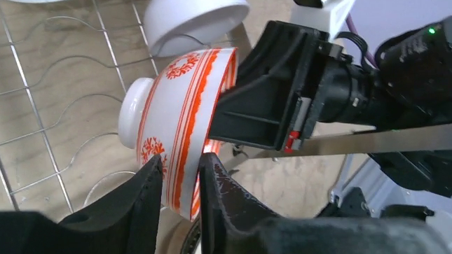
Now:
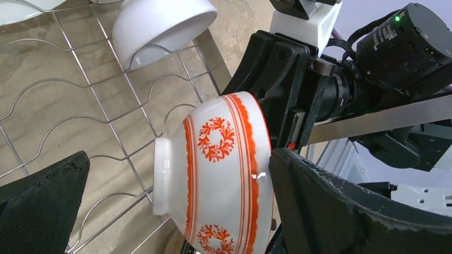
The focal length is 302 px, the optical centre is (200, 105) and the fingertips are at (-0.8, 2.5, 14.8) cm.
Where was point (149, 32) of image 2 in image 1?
[175, 19]
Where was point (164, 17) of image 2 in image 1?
[191, 5]
